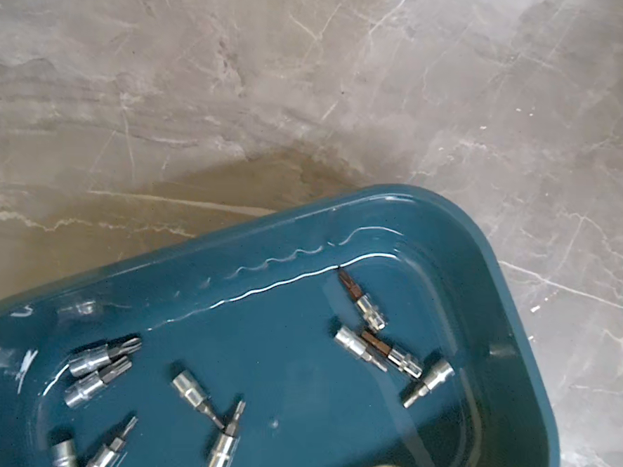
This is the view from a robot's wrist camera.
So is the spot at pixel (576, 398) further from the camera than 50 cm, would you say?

No.

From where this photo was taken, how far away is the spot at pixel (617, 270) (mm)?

280 mm.

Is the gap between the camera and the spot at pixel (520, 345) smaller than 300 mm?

Yes.

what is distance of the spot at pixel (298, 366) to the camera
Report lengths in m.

0.260 m.

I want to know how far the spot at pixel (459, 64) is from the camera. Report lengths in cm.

31.7 cm.

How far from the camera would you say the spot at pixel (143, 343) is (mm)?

263 mm.

